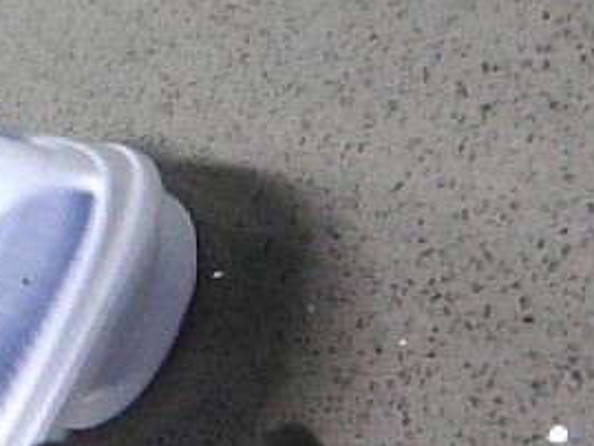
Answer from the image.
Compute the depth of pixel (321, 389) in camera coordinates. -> 10.9 inches.
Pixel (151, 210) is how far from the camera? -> 10.5 inches.
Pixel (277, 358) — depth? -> 11.5 inches.
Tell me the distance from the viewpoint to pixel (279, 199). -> 12.5 inches.
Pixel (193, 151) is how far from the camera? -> 14.0 inches.
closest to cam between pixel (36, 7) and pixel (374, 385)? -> Pixel (374, 385).
